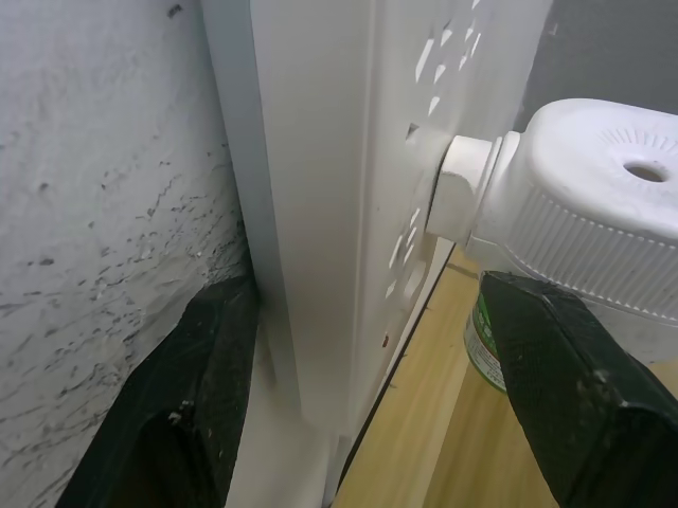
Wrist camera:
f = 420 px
- distance camera to the heater at pixel <605, 228>: 0.08 meters.
- the point at <459, 443> vs the point at <541, 342> farther: The point at <459, 443>.
- depth reading for the point at <24, 412>: 0.06 meters.
- dist the point at <229, 128> to the heater at pixel <605, 228>: 0.07 meters.
- viewer distance to the point at <207, 49>: 0.06 meters.
- straight-line distance the point at <459, 443> to the point at <541, 342>: 0.28 meters.
- distance camera to the point at <249, 259>: 0.09 meters.
